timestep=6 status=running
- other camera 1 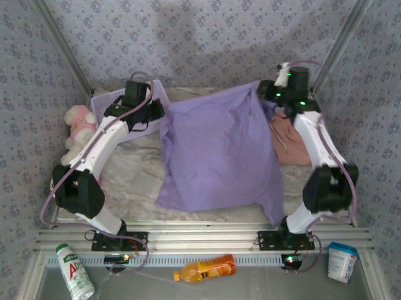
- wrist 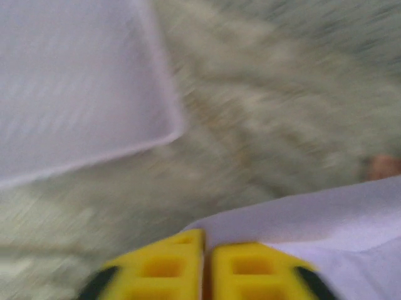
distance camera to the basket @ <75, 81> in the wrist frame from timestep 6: 11.0 inches
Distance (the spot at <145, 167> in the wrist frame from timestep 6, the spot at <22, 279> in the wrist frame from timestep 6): 6.4 inches
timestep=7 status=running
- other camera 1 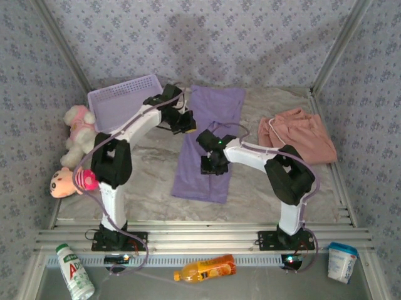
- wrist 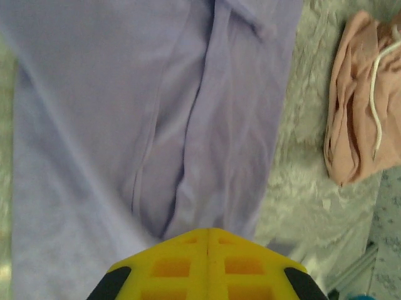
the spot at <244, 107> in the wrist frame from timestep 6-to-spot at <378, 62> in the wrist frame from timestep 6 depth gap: 6.9 inches
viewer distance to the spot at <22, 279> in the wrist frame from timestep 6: 9.3 inches
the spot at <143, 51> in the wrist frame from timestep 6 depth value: 12.2 inches
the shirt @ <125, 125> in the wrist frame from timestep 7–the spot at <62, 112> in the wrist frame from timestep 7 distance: 1.7 inches
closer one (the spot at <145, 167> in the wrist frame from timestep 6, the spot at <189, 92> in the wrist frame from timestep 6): The spot at <145, 167> in the wrist frame from timestep 6
